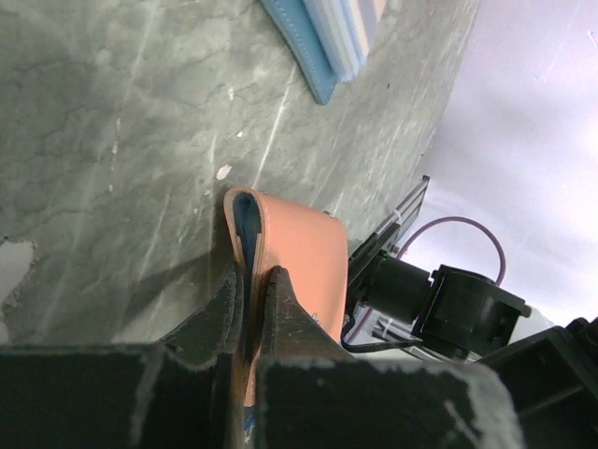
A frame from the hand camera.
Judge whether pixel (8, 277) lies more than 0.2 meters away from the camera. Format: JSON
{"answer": false}
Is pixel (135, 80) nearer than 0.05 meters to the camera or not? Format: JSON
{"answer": false}
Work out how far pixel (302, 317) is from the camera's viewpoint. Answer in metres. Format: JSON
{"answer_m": 0.095}
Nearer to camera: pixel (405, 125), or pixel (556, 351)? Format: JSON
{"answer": "pixel (556, 351)"}
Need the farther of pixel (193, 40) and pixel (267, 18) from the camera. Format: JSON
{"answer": "pixel (267, 18)"}
